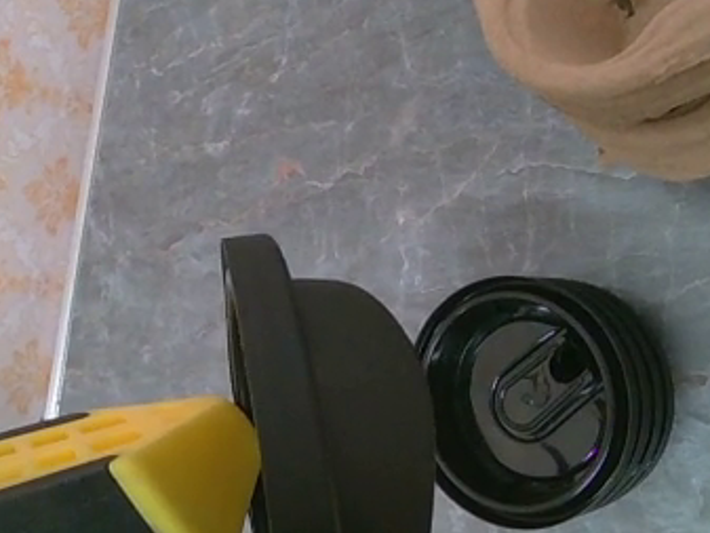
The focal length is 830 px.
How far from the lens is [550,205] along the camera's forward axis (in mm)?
352

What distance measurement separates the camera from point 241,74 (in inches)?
18.54

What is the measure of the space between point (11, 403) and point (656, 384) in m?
0.492

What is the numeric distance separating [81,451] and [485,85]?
0.895ft

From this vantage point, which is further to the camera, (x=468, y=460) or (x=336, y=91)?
(x=336, y=91)

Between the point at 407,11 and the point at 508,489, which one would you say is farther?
the point at 407,11

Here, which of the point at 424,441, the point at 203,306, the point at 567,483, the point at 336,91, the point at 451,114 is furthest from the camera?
the point at 203,306

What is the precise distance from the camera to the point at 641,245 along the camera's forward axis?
0.328 metres

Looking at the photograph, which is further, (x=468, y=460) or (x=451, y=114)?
(x=451, y=114)

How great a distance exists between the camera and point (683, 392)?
31.4 cm

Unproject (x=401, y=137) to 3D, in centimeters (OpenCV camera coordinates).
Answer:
(2.2, -6.2, 40.1)

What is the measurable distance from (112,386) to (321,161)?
20.9 cm

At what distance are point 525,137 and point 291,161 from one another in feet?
0.440

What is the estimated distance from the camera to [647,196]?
0.329m

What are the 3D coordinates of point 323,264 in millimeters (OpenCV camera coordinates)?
(-17, -1, 423)

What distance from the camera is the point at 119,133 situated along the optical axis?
21.00 inches

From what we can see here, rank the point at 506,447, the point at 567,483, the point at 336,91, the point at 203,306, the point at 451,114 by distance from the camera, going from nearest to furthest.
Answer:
the point at 567,483 < the point at 506,447 < the point at 451,114 < the point at 336,91 < the point at 203,306

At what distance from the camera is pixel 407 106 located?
15.75 inches

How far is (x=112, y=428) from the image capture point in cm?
16.7

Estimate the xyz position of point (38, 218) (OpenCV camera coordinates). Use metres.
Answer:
(-0.238, -0.036, 0.609)

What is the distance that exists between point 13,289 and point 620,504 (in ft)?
1.507

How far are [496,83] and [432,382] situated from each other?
141mm

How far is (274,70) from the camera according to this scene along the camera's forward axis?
1.492 ft
